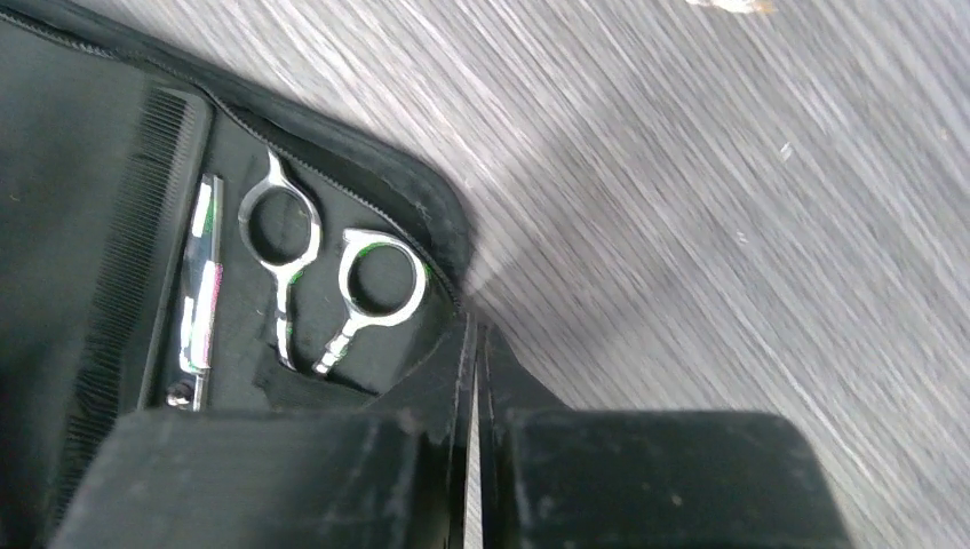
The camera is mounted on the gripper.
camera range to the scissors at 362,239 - 15.0 centimeters
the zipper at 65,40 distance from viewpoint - 15.0 centimeters
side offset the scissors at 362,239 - 3.5 centimeters to the left
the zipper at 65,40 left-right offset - 12.6 centimeters to the left
